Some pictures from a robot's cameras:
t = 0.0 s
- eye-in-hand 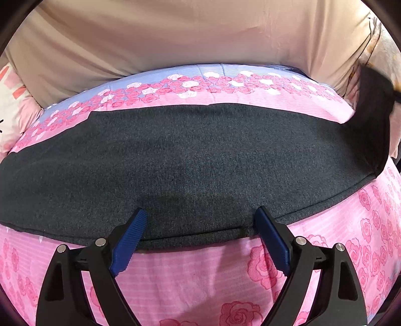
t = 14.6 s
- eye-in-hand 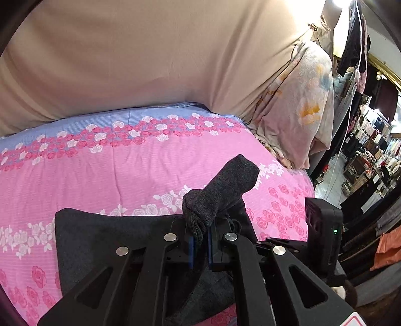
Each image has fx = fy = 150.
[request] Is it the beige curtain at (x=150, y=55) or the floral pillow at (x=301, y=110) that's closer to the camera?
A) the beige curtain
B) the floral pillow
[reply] A
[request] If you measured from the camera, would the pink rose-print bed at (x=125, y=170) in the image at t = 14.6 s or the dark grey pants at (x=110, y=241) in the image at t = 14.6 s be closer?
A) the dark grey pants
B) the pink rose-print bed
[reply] A
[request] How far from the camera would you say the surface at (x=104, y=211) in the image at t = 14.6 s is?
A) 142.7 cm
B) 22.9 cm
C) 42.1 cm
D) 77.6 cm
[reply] B
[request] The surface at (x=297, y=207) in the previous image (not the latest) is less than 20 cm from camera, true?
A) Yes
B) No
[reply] A
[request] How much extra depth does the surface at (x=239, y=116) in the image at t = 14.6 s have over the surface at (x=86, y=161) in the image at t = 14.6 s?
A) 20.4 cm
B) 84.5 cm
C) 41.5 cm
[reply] C
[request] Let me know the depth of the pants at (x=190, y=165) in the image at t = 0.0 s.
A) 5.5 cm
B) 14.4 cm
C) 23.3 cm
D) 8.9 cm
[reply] B
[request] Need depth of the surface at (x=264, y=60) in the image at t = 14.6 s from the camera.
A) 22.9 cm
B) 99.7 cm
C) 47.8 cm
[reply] C
